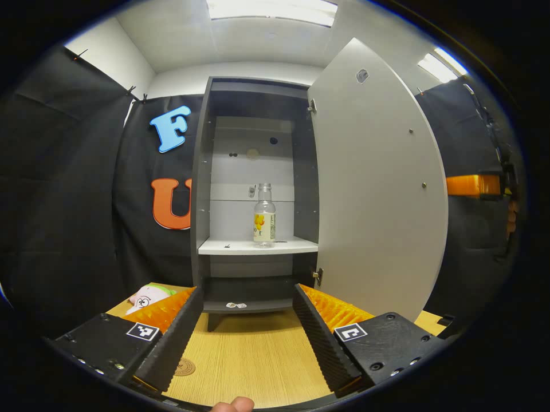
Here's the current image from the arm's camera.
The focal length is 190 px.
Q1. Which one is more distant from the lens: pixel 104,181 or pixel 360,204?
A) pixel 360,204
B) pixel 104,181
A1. B)

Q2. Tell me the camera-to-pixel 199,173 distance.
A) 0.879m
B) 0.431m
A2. B)

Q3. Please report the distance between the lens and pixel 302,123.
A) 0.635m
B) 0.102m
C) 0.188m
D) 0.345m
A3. A)

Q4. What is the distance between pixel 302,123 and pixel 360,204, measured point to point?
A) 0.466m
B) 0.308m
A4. A)

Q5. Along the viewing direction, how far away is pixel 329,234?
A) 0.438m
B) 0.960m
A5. A)

